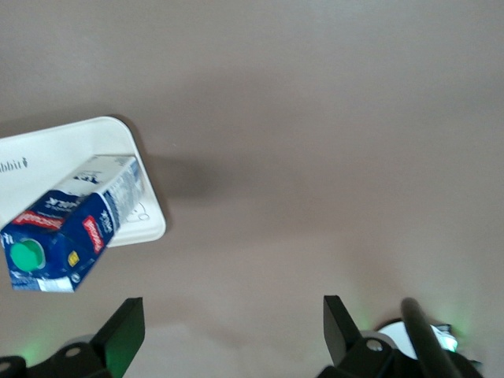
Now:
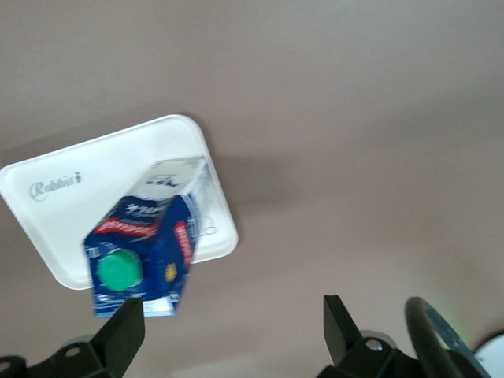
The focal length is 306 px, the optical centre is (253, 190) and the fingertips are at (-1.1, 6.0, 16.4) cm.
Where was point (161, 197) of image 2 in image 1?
[82, 193]
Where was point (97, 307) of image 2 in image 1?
[13, 281]
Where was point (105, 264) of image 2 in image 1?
[15, 250]
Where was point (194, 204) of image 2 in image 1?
[113, 199]
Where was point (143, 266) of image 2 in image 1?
[46, 254]
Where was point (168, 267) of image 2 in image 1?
[70, 255]
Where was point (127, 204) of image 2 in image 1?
[50, 197]
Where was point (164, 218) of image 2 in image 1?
[71, 215]
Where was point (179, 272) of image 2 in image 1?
[84, 258]
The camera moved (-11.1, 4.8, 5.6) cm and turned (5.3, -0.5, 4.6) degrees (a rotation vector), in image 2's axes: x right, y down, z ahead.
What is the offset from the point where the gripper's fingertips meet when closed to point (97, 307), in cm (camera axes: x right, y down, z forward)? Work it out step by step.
In image 1: (13, 281)
Lens distortion: small
Corrected for the turn = (13, 281) rotated by (-5.3, 0.5, -4.6) degrees = (18, 332)
Disparity in x = 18 - 97 = -79 px
Pixels from centre = 18 - 253 = -235 px
Depth = (focal length × move right - pixels from centre × move ahead) / disparity = (306 × (-11.1) - (-235) × 5.6) / (-79) = (-3396.6 - (-1316)) / (-79) = -2080.6 / (-79) = 26.3 cm
Right of the camera ≈ -13.6 cm
Down from the camera ≈ 10.2 cm
From the fingertips = (right, down, depth) - fingertips = (-13.6, 10.2, 26.3) - (-1.1, 6.0, 16.4) = (-12.5, 4.2, 9.9) cm
Would the fingertips close on that exact spot? no
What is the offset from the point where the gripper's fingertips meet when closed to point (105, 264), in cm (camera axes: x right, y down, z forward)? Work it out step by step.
In image 1: (15, 250)
Lens distortion: small
Corrected for the turn = (15, 250) rotated by (-5.3, 0.5, -4.6) degrees = (20, 299)
Disparity in x = 20 - 105 = -85 px
Pixels from centre = 20 - 253 = -233 px
Depth = (focal length × move right - pixels from centre × move ahead) / disparity = (306 × (-11.1) - (-233) × 5.6) / (-85) = (-3396.6 - (-1304.8)) / (-85) = -2091.8 / (-85) = 24.6 cm
Right of the camera ≈ -12.1 cm
Down from the camera ≈ 6.1 cm
From the fingertips = (right, down, depth) - fingertips = (-12.1, 6.1, 24.6) - (-1.1, 6.0, 16.4) = (-11.0, 0.1, 8.2) cm
Would the fingertips close on that exact spot? no
